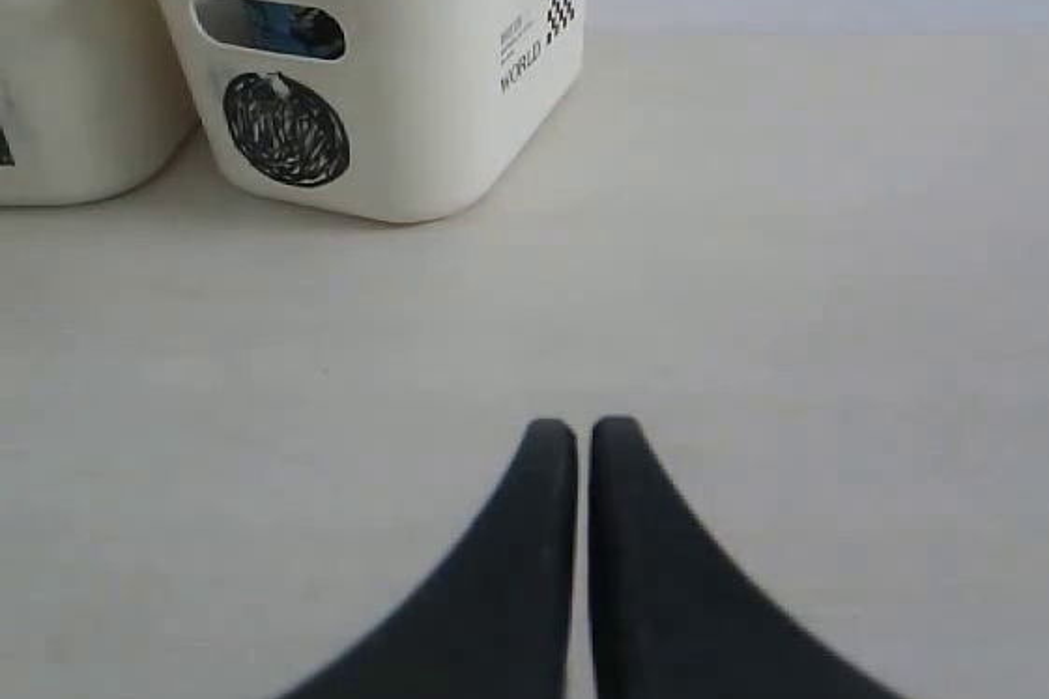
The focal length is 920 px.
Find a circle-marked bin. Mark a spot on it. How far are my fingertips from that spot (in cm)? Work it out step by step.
Where the fingertips would meet: at (591, 480), depth: about 12.0 cm
Circle-marked bin: at (401, 129), depth: about 42.9 cm
Ahead = object depth - fingertip depth = 42.9 - 12.0 = 30.9 cm
Right of the fingertips: about -9.0 cm
Down from the fingertips: about -8.1 cm
Distance = sqrt(ahead^2 + right^2 + down^2) = sqrt(30.9^2 + (-9.0)^2 + (-8.1)^2) = 33.2 cm
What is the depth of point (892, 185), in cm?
49.8
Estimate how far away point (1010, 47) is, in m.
0.644
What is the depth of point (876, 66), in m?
0.619
